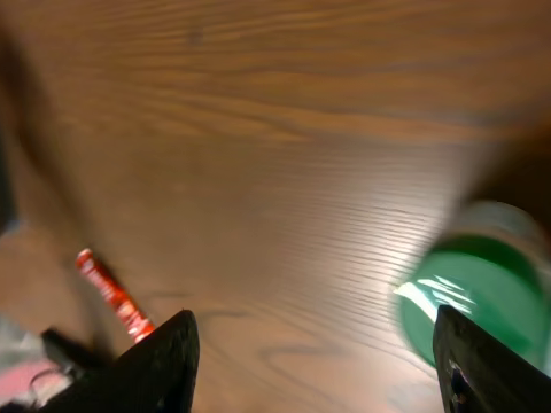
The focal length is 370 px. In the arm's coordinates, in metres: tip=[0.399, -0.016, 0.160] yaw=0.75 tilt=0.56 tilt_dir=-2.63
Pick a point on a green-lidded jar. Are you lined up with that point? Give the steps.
Green-lidded jar: at (486, 273)
Where the gripper would land: (452, 191)
Gap right in the image ≈ 0.032 m
Gap up in the image ≈ -0.012 m
Image right, in the arm's axes = (cos(yaw), sin(yaw)) = (cos(0.75), sin(0.75)) = (0.732, 0.682)
Image up, in the arm's axes = (-sin(yaw), cos(yaw)) = (-0.682, 0.732)
Move = gap right * image right + gap up * image up = 0.032 * (0.732, 0.682) + (-0.012) * (-0.682, 0.732) = (0.032, 0.013) m
Goal = tip + move = (0.399, -0.016) + (0.032, 0.013) = (0.431, -0.003) m
Length of the move = sqrt(0.032^2 + 0.013^2) = 0.035 m
Lined up (within 0.02 m)? 0.035 >= 0.02, so no
